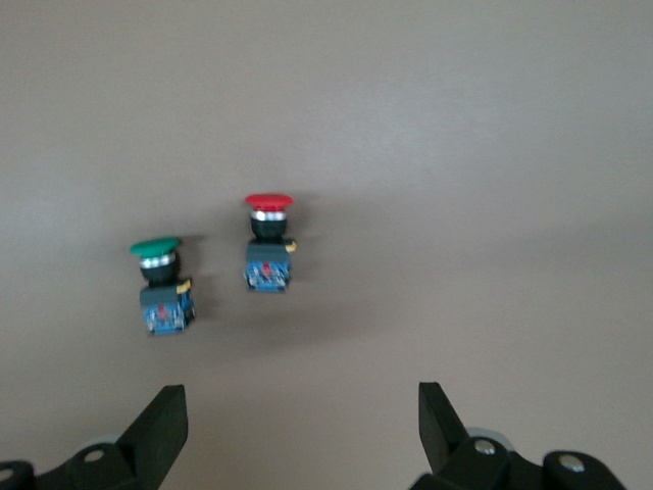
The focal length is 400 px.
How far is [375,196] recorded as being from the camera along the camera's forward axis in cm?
34.6

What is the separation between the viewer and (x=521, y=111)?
0.33m

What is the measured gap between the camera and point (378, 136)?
337 millimetres

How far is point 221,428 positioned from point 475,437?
0.34m

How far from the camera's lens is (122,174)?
34.5cm

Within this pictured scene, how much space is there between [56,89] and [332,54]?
236 mm

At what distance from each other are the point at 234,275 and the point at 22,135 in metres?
0.22

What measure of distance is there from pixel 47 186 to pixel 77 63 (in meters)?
0.11

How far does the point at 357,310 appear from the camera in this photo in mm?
364

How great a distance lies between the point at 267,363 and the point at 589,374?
0.30 meters

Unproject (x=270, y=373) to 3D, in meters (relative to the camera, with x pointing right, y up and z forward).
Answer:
(-0.055, -0.120, 0.375)

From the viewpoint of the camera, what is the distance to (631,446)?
0.38 m

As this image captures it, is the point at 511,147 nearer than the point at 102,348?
Yes

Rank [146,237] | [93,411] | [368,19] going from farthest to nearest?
[93,411]
[146,237]
[368,19]

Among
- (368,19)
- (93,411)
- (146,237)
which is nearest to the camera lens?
(368,19)

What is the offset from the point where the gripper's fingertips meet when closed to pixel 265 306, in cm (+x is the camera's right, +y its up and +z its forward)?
(-4.8, 0.4, 20.1)

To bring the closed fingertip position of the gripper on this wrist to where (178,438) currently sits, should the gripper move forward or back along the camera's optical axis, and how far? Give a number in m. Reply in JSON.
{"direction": "back", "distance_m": 0.023}

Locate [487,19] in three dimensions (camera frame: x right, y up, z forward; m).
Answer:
(0.129, 0.185, 0.320)

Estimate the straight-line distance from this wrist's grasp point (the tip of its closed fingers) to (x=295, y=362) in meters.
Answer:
0.22

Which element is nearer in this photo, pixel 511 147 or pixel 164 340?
pixel 511 147

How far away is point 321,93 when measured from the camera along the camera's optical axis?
33.1cm

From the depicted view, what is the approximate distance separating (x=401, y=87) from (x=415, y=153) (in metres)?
0.06

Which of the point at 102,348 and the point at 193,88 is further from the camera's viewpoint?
the point at 102,348

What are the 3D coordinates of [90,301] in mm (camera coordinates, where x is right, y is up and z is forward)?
(-223, -51, 365)

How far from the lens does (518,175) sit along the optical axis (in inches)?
13.42

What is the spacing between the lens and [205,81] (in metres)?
0.33

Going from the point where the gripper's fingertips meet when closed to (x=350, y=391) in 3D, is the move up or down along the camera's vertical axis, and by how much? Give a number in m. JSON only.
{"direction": "down", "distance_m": 0.079}
